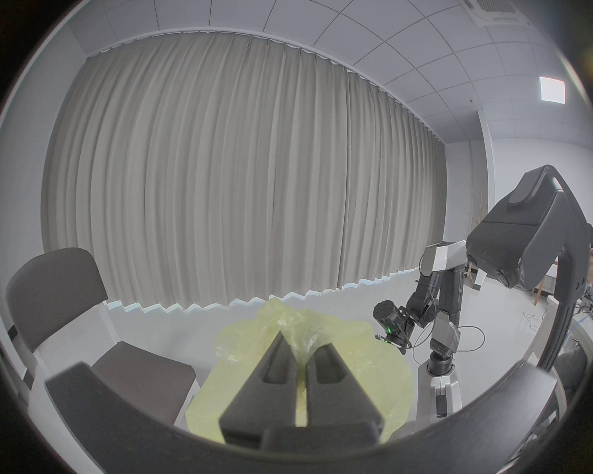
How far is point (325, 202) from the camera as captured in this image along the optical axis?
1558 millimetres

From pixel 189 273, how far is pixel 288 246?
0.937 metres

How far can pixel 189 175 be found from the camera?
3.541 ft

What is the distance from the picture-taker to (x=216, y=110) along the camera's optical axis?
3.465 feet

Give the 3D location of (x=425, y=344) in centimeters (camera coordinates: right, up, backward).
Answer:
(98.1, -81.9, -86.7)

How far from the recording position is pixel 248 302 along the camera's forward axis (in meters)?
1.457

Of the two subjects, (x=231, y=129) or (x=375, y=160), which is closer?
(x=231, y=129)

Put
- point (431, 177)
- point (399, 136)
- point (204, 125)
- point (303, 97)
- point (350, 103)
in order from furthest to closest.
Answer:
point (431, 177) > point (399, 136) > point (350, 103) > point (303, 97) > point (204, 125)

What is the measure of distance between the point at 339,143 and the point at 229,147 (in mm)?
1099

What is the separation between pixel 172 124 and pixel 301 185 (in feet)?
4.247

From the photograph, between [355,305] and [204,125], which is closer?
[204,125]

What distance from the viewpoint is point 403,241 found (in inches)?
86.52

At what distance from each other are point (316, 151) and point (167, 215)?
143.4 centimetres

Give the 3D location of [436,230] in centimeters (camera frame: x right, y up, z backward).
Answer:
(277.6, 14.0, -255.6)

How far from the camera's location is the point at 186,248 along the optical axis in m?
1.176

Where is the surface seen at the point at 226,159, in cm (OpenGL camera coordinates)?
(-58.9, 64.5, -117.0)

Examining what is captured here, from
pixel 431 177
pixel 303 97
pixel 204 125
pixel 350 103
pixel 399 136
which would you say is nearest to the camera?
pixel 204 125

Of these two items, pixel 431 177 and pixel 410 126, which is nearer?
pixel 410 126

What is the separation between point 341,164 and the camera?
1.551m

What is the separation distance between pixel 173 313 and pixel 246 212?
1.125 meters

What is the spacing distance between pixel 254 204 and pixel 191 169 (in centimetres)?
61.0

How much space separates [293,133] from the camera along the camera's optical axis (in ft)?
4.298

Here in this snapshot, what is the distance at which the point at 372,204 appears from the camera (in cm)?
180.3
